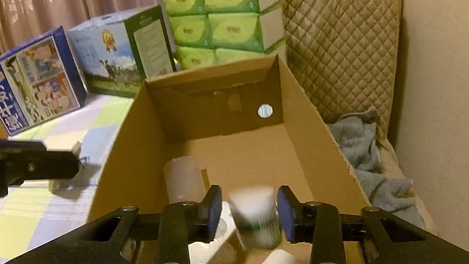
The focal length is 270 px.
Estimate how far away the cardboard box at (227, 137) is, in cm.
38.9
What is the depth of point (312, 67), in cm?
71.0
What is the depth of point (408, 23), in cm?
68.7
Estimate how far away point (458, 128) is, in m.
0.552
